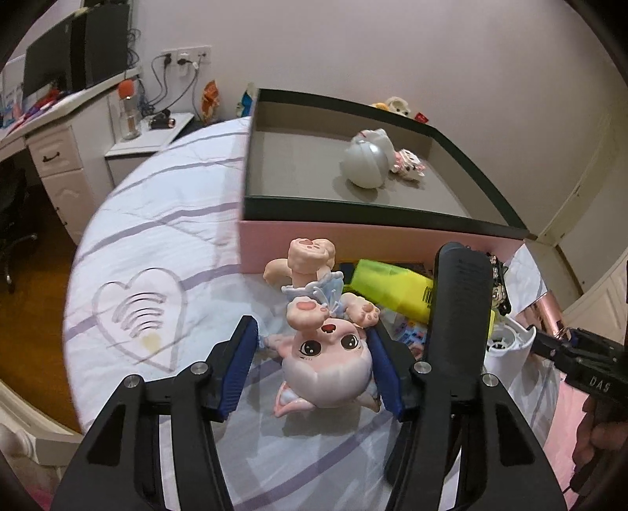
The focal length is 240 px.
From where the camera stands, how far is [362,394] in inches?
3.43

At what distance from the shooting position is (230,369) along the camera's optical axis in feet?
0.248

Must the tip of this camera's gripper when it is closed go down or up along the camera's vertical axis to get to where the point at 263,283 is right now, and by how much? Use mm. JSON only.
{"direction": "up", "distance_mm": 19}

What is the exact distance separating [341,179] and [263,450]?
0.236m

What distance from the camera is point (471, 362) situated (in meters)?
0.101

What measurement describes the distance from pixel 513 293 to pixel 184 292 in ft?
1.031

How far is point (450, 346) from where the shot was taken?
0.106 m

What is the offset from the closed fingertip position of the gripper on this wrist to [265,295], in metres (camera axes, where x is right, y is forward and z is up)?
(-0.026, 0.015, 0.012)

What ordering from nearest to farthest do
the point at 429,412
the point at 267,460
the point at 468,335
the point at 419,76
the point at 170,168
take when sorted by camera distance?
1. the point at 429,412
2. the point at 267,460
3. the point at 468,335
4. the point at 170,168
5. the point at 419,76

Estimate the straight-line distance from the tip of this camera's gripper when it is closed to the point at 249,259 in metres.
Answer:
0.051

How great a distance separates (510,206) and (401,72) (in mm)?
1095

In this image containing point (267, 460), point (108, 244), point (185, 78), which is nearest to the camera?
point (267, 460)

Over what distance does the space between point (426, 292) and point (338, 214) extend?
6.8 centimetres

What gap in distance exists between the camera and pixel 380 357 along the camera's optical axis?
8.7 cm

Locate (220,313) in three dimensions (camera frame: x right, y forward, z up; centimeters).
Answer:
(-5.1, 13.1, -3.2)

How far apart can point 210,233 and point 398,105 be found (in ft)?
3.318

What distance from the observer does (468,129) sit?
3.550 ft

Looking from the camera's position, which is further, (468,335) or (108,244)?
(108,244)

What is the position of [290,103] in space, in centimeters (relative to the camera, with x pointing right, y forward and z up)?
(-2.4, 27.0, 20.2)

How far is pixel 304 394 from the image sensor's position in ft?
0.278

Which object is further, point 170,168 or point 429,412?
point 170,168

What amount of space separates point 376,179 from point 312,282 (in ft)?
0.510

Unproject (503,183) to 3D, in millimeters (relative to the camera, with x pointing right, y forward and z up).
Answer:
(1558, 1400, 602)

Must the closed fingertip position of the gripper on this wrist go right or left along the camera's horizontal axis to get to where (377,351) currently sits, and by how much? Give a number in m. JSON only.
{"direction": "right", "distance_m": 0.028}

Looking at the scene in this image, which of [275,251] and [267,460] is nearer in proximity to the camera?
[267,460]

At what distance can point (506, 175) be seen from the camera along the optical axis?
4.376 feet

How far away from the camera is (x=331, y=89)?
942 mm
